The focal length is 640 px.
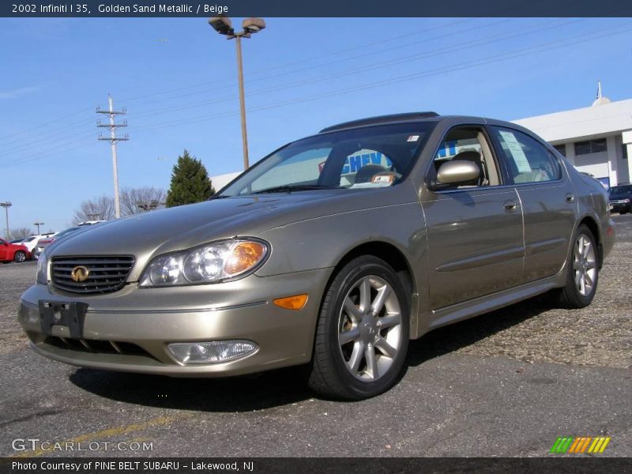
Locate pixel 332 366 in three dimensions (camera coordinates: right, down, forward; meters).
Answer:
(0.08, 0.63, 3.07)

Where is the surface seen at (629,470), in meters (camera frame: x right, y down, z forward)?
(1.16, 0.87, 2.36)

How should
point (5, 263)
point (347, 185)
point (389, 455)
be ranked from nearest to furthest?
point (389, 455), point (347, 185), point (5, 263)

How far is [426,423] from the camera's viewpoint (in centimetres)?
291

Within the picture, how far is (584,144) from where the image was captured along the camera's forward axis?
42719 millimetres

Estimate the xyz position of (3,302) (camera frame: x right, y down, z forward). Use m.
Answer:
(-3.91, 0.82, 7.96)

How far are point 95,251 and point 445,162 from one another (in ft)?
7.14

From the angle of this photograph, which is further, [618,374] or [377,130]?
[377,130]

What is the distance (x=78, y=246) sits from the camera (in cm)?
335

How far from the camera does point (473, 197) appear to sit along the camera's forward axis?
13.6ft

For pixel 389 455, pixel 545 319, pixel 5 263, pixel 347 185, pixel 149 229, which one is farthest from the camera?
pixel 5 263

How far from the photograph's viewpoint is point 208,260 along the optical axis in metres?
2.92

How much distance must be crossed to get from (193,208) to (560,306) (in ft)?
11.0

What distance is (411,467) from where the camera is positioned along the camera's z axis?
2447mm

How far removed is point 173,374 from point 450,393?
4.74ft

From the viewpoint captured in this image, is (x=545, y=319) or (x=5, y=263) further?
(x=5, y=263)

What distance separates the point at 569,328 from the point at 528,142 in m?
1.55

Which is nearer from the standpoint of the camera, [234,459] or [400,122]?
[234,459]

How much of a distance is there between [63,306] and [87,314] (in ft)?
0.69

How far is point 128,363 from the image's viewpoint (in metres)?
2.96

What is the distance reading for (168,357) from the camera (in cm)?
286

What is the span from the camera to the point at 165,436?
2.84 m

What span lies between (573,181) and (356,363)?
322cm
